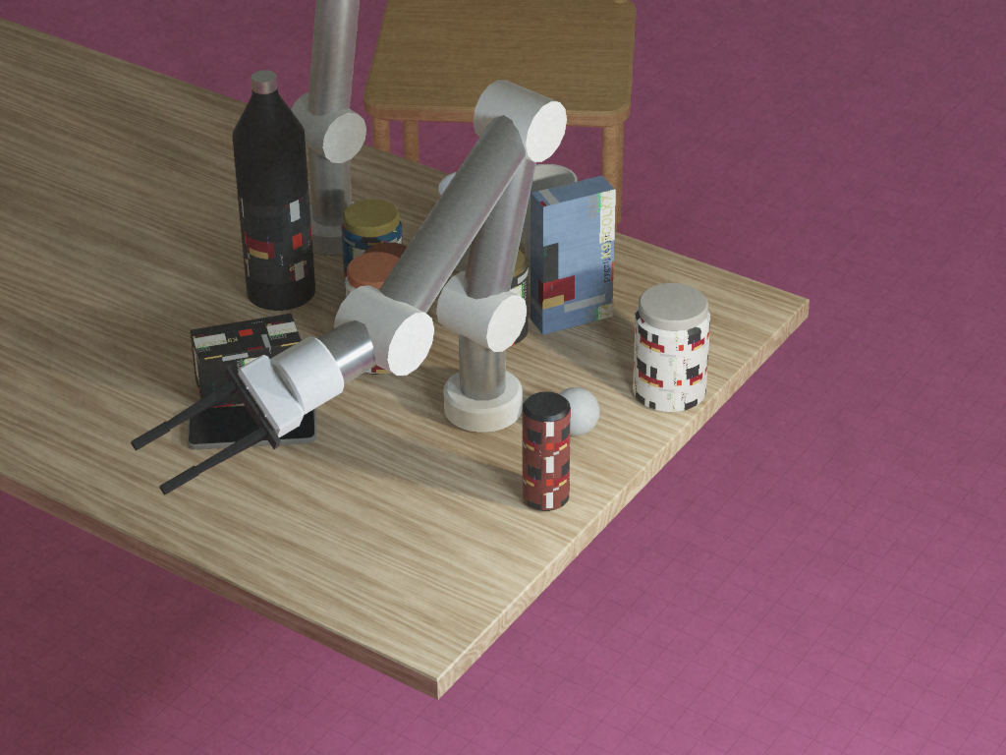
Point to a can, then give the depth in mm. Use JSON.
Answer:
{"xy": [546, 450], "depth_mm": 2439}

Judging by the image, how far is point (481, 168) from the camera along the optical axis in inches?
94.22

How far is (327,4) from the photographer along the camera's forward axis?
273.9 cm

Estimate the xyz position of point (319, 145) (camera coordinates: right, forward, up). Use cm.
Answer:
(-23.1, 281.0, 29.3)

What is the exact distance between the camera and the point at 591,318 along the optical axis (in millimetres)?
2785

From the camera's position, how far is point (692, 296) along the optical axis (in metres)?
2.598

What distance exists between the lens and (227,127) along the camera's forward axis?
3.182 meters

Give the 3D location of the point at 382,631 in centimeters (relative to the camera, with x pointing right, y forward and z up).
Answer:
(-12.6, 234.1, -26.7)

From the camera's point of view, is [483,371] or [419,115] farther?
[419,115]

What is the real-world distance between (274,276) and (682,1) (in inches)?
92.29

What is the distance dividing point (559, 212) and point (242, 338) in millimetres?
407

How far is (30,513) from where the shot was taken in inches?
138.78

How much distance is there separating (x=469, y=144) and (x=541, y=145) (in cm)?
199.0

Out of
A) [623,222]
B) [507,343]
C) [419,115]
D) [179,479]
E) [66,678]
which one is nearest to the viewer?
[179,479]

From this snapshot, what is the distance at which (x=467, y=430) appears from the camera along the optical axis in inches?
102.70

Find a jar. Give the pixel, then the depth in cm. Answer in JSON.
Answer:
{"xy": [671, 347], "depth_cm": 257.5}

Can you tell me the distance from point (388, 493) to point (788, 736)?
2.898 ft

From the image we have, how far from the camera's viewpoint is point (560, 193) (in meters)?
2.680
